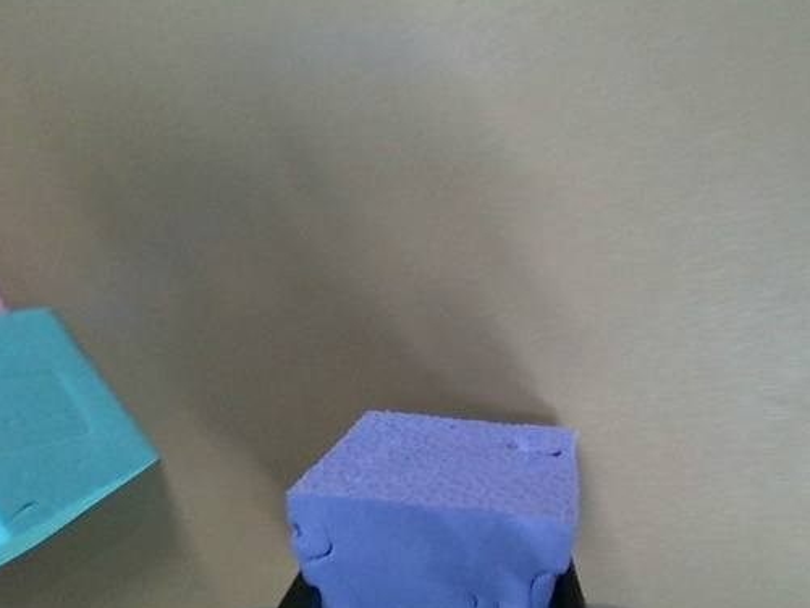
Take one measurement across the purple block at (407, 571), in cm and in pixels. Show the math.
Actual span ≈ 5.4 cm
Edges: (303, 571), (563, 571)
Span in pixels = 563 − 303 = 260 px
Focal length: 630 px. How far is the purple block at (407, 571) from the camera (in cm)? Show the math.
Distance = focal length × actual span / span in pixels = 630 × 5.4 / 260 = 13.1 cm
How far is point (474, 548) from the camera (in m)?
0.124
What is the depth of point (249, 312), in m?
0.193
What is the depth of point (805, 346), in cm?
17.6
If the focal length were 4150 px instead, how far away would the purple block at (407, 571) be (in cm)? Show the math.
Distance = focal length × actual span / span in pixels = 4150 × 5.4 / 260 = 86.2 cm
